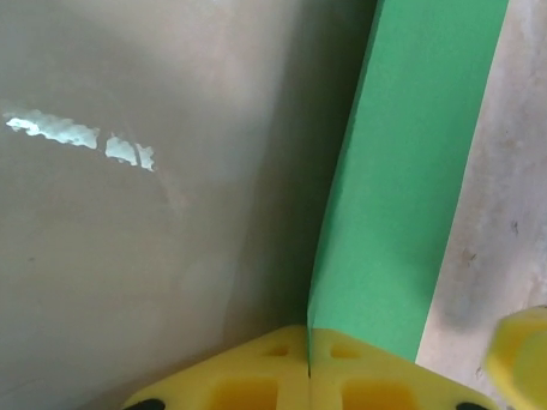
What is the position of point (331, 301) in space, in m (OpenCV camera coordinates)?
(0.013, 0.021, 0.106)

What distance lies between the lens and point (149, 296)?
2.88 inches

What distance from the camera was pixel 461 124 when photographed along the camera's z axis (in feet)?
0.444

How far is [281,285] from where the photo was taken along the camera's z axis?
0.314ft

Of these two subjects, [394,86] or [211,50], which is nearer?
[211,50]

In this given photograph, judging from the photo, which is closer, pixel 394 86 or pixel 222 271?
pixel 222 271

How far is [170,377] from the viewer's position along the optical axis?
0.073 metres

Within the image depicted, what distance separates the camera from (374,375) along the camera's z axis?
7.1 cm

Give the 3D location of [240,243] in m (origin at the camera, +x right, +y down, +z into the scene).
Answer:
(-0.006, 0.007, 0.084)

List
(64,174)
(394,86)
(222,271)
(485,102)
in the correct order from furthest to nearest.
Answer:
(485,102) → (394,86) → (222,271) → (64,174)

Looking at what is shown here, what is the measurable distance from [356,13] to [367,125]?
2.3 cm

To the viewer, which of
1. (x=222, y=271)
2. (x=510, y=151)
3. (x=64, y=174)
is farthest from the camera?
(x=510, y=151)

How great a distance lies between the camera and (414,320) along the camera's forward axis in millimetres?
144

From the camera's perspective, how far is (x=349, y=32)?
91mm

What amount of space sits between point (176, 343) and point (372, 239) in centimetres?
5.4

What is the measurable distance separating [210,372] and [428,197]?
0.083 m

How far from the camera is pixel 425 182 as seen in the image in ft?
0.417

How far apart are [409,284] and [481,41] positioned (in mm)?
74

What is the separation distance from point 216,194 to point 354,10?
0.151ft

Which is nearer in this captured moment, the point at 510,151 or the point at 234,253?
the point at 234,253

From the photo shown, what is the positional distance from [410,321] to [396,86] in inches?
2.90

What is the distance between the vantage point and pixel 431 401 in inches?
2.53

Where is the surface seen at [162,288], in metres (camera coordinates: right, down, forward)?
(-0.017, 0.013, 0.075)
